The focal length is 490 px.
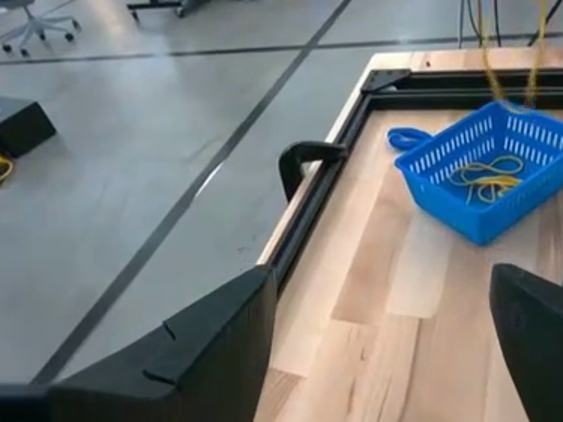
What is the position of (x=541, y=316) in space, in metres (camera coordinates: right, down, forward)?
(0.046, 0.019, 0.081)

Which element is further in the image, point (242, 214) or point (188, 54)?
point (188, 54)

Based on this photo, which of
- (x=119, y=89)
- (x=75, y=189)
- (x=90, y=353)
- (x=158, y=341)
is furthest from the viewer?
(x=119, y=89)

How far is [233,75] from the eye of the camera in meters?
2.991

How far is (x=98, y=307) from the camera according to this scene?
1802mm

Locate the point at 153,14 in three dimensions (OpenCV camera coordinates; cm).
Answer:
(-109.8, -171.7, 434.0)

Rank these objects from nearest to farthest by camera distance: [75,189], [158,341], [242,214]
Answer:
1. [158,341]
2. [242,214]
3. [75,189]

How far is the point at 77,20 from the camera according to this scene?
4.540m

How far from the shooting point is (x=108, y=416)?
0.046m

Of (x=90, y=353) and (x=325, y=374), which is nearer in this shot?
(x=325, y=374)

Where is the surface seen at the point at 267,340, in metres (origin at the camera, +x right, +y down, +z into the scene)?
(-0.002, 0.026, 0.101)

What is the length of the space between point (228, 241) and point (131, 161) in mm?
923

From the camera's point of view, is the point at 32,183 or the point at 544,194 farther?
the point at 32,183

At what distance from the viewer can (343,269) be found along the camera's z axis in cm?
44.8

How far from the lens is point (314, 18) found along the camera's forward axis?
3.393 meters

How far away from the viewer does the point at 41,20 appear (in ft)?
14.471

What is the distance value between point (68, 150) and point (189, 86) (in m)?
0.777

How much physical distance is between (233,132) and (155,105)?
72.2cm

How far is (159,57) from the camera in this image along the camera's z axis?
11.471ft

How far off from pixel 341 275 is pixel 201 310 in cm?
36.9

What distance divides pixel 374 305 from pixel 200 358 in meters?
0.358

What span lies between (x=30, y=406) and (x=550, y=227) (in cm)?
46.0

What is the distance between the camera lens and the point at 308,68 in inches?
110.88
